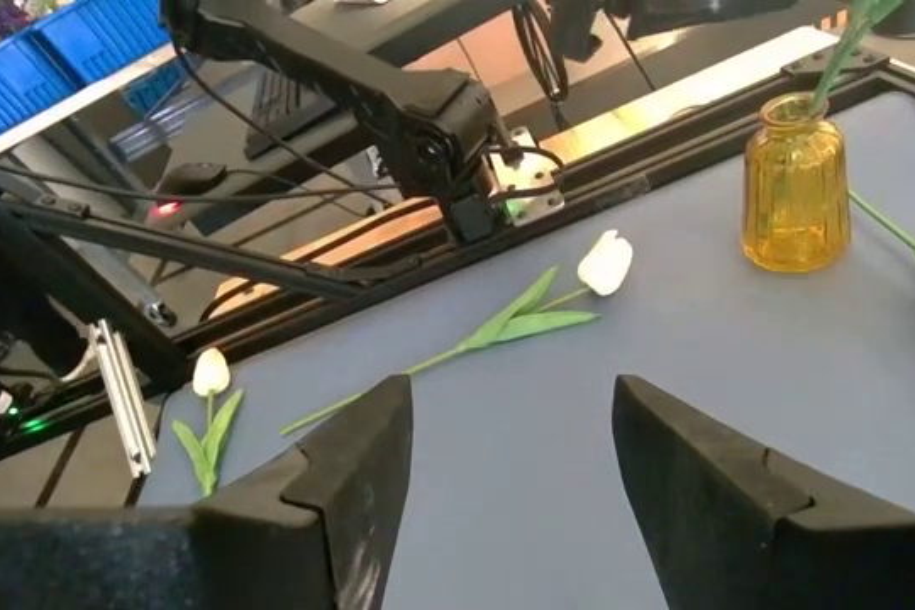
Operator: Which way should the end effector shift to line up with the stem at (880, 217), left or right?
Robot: Right.
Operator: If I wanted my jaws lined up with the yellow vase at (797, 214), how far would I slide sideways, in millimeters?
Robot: 203 millimeters right.
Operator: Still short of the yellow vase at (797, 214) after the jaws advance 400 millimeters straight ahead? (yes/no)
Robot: No.
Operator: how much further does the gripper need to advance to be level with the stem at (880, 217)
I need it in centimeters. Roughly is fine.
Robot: About 27 centimeters.
